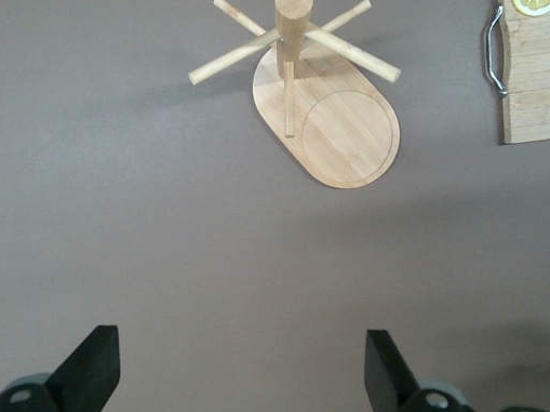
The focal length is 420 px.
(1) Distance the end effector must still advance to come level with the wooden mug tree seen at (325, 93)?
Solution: 39.8 cm
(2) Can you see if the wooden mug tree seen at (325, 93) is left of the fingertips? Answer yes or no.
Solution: no
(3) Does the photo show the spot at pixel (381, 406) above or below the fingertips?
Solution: below
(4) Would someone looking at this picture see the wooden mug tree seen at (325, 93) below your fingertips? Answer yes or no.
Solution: no
